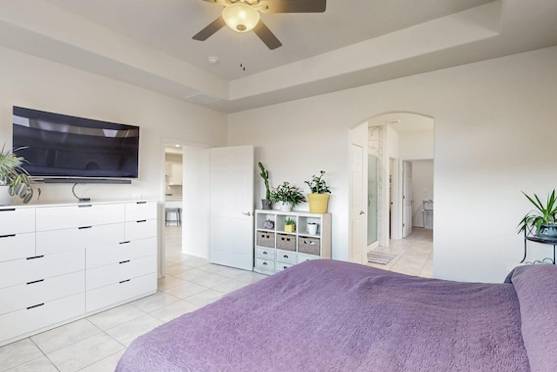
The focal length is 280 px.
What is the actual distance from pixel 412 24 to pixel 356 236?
2.87 metres

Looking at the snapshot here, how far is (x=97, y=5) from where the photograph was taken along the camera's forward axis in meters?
2.49

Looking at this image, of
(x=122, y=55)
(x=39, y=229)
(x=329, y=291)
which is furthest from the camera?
(x=122, y=55)

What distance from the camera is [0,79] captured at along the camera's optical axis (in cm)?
264

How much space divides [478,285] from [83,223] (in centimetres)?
345

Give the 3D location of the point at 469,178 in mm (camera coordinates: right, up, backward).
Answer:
(2058, 80, -3044)

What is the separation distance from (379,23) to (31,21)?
3.16 metres

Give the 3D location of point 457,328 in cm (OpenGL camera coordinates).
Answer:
(81, -64, -128)

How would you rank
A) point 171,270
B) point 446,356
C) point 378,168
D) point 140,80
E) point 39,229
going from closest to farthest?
point 446,356 < point 39,229 < point 140,80 < point 171,270 < point 378,168

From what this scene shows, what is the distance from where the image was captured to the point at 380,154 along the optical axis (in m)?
6.26

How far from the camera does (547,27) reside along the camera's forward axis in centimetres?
235

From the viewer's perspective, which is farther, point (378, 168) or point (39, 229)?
point (378, 168)

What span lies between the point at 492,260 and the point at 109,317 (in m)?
4.02

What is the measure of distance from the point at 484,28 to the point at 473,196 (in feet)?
5.31

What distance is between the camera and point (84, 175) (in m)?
3.10

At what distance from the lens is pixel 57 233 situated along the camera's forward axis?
2.65 metres

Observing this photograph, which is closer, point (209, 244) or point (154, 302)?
point (154, 302)

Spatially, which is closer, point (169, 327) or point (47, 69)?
point (169, 327)

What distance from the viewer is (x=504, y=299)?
60.4 inches

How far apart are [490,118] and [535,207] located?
96 cm

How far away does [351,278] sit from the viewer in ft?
6.32

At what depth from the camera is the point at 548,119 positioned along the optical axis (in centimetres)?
270

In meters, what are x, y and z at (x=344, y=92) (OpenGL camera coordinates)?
(0.91, 1.30, -3.88)
